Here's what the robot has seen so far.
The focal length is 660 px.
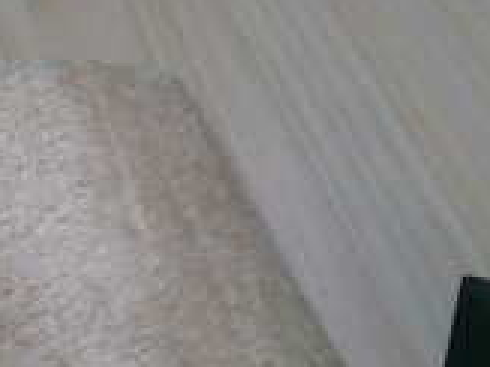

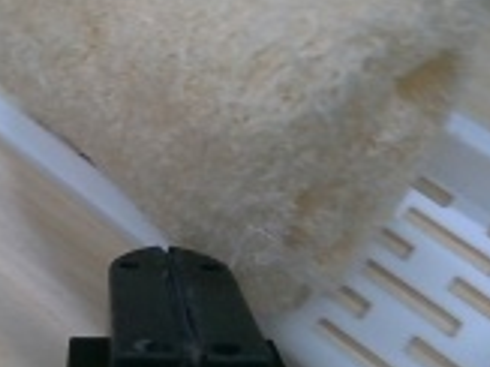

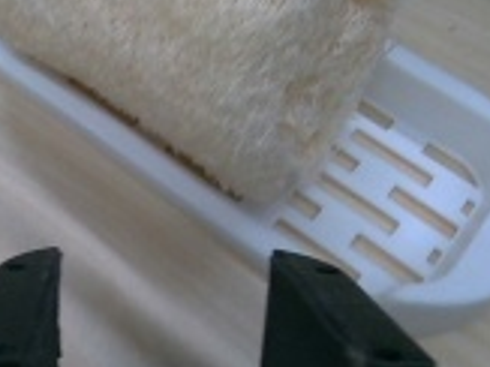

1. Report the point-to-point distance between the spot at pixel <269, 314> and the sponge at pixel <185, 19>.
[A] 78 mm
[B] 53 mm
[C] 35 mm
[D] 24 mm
B
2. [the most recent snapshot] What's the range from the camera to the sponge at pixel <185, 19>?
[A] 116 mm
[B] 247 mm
A
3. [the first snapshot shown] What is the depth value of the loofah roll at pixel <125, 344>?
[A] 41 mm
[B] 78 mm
B
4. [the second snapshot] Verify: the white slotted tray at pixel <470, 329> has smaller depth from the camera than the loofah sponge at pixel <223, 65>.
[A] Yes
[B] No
B
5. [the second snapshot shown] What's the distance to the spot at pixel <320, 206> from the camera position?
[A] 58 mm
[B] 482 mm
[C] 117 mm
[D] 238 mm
C
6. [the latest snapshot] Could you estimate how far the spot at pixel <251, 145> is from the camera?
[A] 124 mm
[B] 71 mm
A
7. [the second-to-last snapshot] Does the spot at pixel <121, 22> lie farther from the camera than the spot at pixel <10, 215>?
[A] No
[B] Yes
A
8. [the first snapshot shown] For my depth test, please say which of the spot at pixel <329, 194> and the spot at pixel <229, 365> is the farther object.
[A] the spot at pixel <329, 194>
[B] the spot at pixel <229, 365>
A
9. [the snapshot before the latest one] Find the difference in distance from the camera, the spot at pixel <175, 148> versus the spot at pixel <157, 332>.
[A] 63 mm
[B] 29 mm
B
